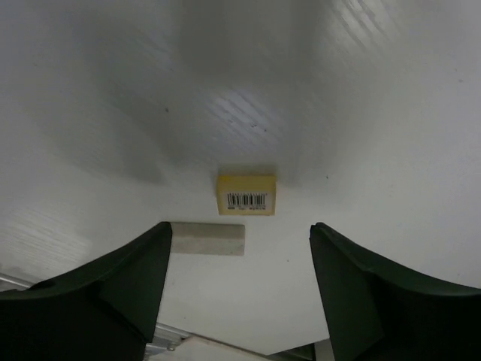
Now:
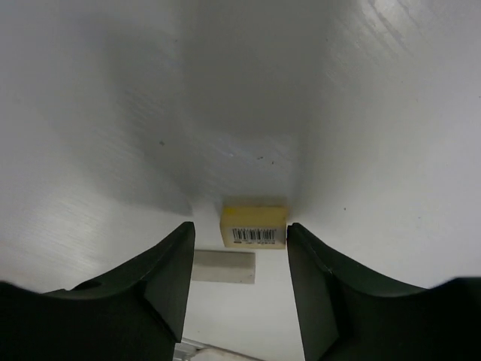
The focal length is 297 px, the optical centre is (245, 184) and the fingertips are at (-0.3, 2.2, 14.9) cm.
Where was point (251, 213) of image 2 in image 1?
[244, 180]
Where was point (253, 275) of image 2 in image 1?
[243, 245]
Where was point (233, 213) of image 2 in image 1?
[227, 180]
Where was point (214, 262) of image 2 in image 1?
[205, 233]
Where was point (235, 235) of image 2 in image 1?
[229, 201]
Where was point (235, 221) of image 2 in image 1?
[229, 187]
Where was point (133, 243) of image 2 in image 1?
[116, 216]
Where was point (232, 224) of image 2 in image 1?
[227, 189]
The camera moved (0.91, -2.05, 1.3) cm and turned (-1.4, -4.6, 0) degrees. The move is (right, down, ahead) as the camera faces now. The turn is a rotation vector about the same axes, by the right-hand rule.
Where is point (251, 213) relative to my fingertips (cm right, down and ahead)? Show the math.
Match in image 1: (244, 180)
Lens distortion: small
Corrected for the turn = (244, 180) rotated by (1.4, 4.6, 0) degrees = (268, 173)
Parallax in y = 173 - 213 = -40 px
Pixels from centre = 173 - 184 = -11 px
Depth = (focal length · move down - pixels from centre · move ahead) / parallax = (297 · (-2.05) - (-11) · 1.3) / (-40) = (-608.85 - (-14.3)) / (-40) = -594.55 / (-40) = 14.9 cm
Right of the camera = (x - centre x) · depth / focal length = (251 - 245) · 14.9 / 297 = 0.3 cm
Down from the camera = (y - centre y) · depth / focal length = (213 - 184) · 14.9 / 297 = 1.5 cm
From the fingertips = (right, down, depth) - fingertips = (0.3, 1.5, 14.9) - (-0.3, 2.2, 14.9) = (0.6, -0.7, 0.0) cm
Would the fingertips close on that exact spot? maybe
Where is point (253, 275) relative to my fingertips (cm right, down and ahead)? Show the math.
Match in image 1: (243, 245)
Lens distortion: small
Corrected for the turn = (243, 245) rotated by (1.4, 4.6, 0) degrees = (267, 238)
Parallax in y = 238 - 275 = -37 px
Pixels from centre = 238 - 184 = 54 px
Depth = (focal length · move down - pixels from centre · move ahead) / parallax = (297 · (-2.05) - 54 · 1.3) / (-37) = (-608.85 - 70.2) / (-37) = -679.05 / (-37) = 18.4 cm
Right of the camera = (x - centre x) · depth / focal length = (253 - 245) · 18.4 / 297 = 0.5 cm
Down from the camera = (y - centre y) · depth / focal length = (275 - 184) · 18.4 / 297 = 5.6 cm
From the fingertips = (right, down, depth) - fingertips = (0.5, 5.6, 18.4) - (-0.3, 2.2, 14.9) = (0.8, 3.4, 3.5) cm
Would the fingertips close on that exact spot? no
